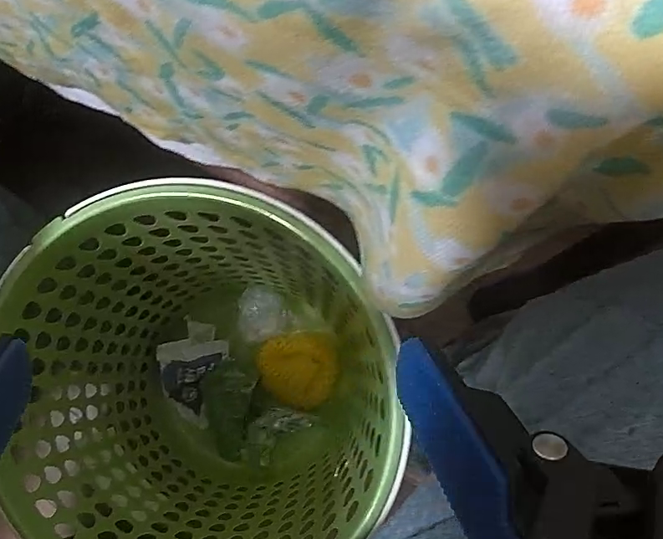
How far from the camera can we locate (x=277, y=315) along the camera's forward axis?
501 millimetres

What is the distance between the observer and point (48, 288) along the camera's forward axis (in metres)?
0.313

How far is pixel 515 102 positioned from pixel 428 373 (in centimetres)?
5.9

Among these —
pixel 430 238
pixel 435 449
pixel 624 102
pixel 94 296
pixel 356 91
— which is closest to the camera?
pixel 624 102

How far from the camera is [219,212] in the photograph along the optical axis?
0.973ft

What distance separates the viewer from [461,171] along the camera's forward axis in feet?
0.422

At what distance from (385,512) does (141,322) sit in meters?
0.305

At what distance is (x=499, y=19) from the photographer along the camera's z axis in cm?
8.1

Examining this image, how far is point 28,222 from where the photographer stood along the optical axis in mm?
343

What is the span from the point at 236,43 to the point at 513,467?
12.2 centimetres

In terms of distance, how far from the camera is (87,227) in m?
0.290

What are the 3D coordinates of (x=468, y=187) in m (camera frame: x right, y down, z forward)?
(0.036, -0.020, 0.131)

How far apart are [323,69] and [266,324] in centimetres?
39.6

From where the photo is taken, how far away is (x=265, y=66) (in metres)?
0.137

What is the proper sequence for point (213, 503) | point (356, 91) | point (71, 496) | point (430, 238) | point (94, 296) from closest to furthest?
point (356, 91) → point (430, 238) → point (71, 496) → point (94, 296) → point (213, 503)

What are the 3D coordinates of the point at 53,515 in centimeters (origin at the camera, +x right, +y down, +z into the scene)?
(-17.5, 17.5, 28.6)

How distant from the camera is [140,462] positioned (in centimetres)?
43.7

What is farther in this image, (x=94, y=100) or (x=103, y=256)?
(x=103, y=256)

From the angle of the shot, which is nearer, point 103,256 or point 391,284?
point 391,284

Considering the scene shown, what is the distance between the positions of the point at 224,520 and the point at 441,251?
1.159 ft

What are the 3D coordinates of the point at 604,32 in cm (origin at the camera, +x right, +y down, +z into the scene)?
(5.0, -3.8, 7.4)

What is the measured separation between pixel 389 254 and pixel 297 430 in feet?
1.146

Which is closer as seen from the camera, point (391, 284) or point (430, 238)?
point (430, 238)
